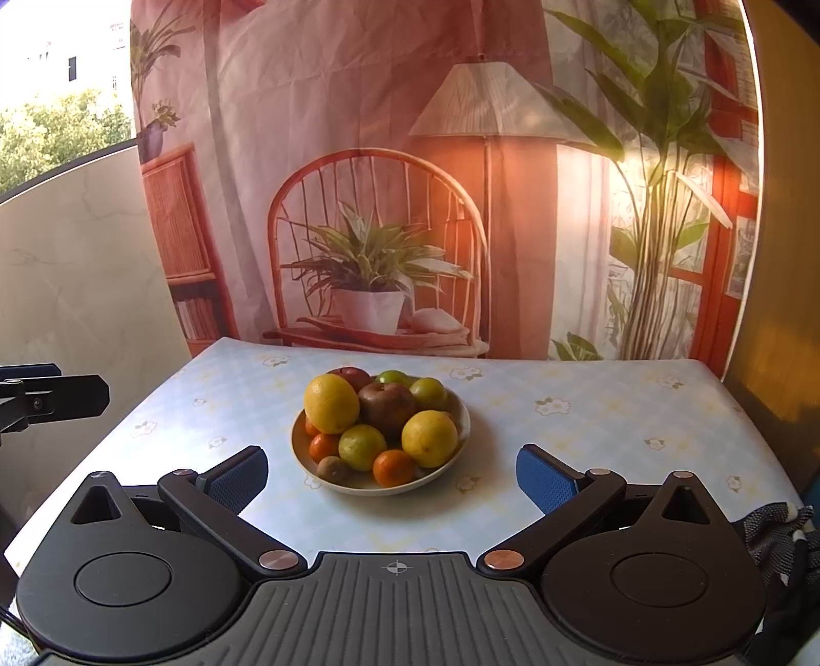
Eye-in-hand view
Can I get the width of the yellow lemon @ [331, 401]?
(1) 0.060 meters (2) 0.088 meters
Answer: (1) 0.060 meters
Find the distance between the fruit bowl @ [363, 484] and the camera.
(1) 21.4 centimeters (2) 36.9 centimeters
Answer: (2) 36.9 centimeters
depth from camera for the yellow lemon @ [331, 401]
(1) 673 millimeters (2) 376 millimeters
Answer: (2) 376 millimeters
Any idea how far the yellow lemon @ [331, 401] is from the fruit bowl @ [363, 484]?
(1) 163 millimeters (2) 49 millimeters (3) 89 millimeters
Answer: (3) 89 millimeters
